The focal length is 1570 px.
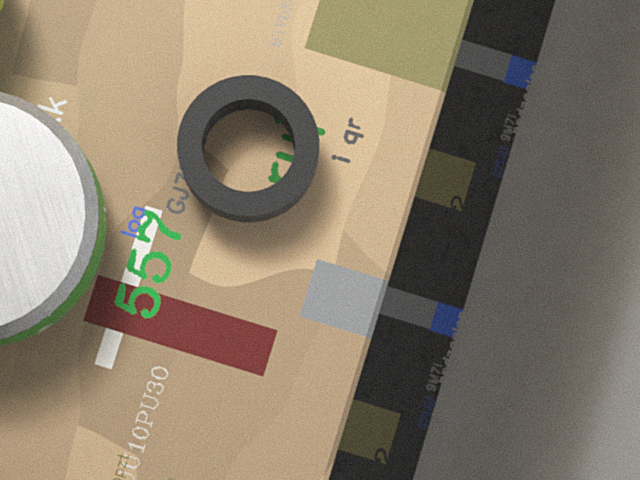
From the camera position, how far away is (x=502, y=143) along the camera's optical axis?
4.821 feet

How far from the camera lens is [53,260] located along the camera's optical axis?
1.684 ft

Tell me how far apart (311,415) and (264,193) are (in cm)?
7.9

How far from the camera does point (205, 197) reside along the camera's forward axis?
1.750 ft

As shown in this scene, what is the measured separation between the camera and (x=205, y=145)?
0.555m

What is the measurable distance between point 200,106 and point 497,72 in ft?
3.180

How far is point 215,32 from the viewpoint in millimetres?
559

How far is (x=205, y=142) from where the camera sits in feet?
1.820

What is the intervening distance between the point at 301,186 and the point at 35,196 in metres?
0.089

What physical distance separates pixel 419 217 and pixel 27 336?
0.945 meters

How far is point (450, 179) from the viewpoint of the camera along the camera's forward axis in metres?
1.464

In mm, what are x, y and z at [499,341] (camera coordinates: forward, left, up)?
(1141, -131, -74)

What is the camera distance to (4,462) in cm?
54.0

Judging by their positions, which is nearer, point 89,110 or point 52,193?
point 52,193

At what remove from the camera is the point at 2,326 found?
511 mm

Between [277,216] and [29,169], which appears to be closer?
[29,169]

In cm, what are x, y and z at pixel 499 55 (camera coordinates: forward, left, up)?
(147.8, -16.9, 17.4)

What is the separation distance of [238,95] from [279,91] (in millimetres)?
14

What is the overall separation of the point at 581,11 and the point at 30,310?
834 millimetres

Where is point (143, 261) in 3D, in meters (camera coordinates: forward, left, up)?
(0.549, 0.062, -0.008)
